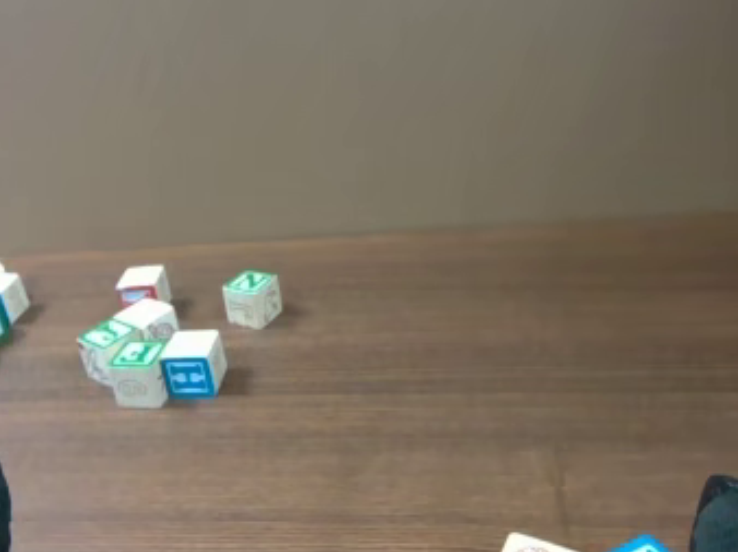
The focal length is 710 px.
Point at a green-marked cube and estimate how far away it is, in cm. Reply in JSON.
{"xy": [103, 339], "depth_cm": 45.2}
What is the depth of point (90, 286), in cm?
58.9
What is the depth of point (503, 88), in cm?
57.3
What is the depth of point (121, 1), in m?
0.557
